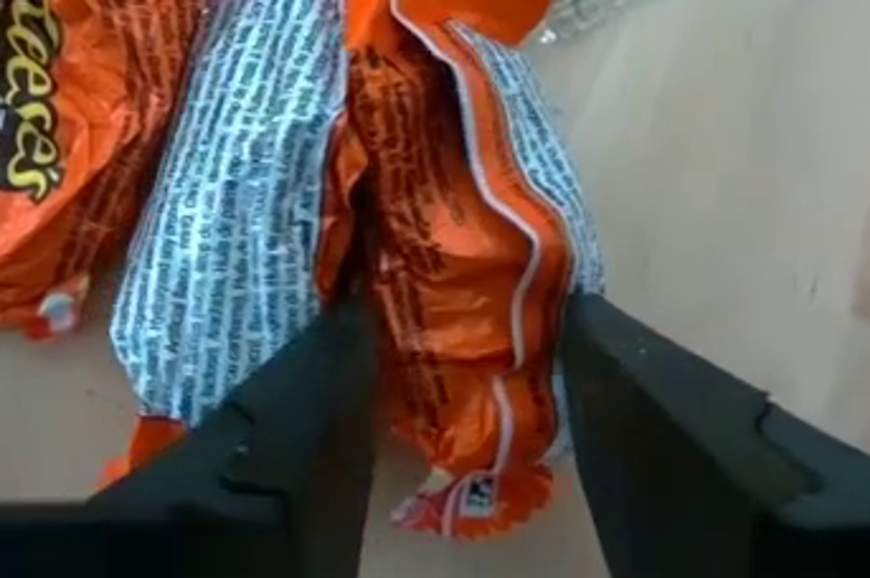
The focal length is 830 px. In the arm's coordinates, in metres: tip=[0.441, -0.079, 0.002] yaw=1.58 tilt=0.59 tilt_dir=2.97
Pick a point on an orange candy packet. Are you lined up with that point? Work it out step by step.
Orange candy packet: at (3, 140)
Spot straight below the gripper: (473, 333)
Offset right in the image ≈ -0.059 m
Offset up in the image ≈ 0.023 m
Image right, in the arm's axes = (cos(yaw), sin(yaw)) = (cos(1.58), sin(1.58)) = (-0.009, 1.000)
Image up, in the arm's axes = (-sin(yaw), cos(yaw)) = (-1.000, -0.009)
Move = offset right × image right + offset up × image up = -0.059 × (-0.009, 1.000) + 0.023 × (-1.000, -0.009) = (-0.022, -0.059) m
Goal = tip + move = (0.441, -0.079) + (-0.022, -0.059) = (0.419, -0.138) m
Length of the move = √((-0.022)² + (-0.059)²) = 0.063 m
Lined up (within 0.02 m)? 0.063 ≥ 0.02, so no
